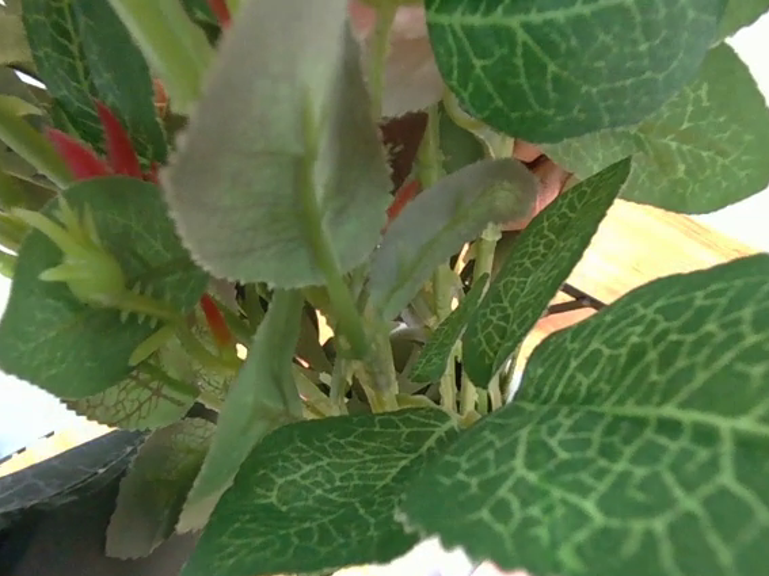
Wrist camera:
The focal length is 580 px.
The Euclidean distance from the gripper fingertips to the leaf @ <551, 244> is 58 mm.
